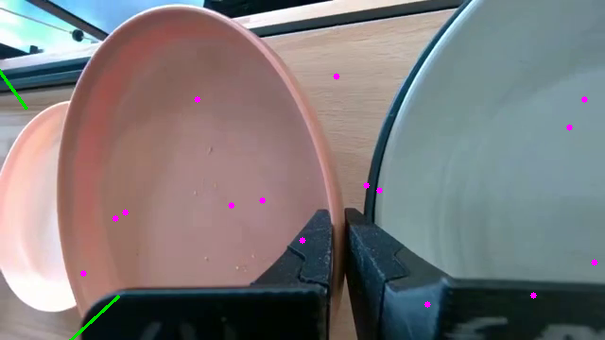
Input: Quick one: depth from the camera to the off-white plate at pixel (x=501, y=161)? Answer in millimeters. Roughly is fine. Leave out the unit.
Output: 104
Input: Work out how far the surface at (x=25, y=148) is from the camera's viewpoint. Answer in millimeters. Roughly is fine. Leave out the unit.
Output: 312
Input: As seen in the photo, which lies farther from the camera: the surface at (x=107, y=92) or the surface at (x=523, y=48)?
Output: surface at (x=107, y=92)
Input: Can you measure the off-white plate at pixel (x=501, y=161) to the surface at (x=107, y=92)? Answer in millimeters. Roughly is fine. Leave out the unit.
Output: 194
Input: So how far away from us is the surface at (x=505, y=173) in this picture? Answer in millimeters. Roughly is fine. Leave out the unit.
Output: 103
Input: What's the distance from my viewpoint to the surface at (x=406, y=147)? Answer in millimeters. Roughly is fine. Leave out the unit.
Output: 105
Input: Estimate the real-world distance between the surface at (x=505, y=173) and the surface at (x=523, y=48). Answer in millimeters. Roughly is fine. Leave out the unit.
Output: 40
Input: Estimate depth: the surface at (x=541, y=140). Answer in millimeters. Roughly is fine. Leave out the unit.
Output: 98
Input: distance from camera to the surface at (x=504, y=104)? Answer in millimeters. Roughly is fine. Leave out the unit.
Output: 102
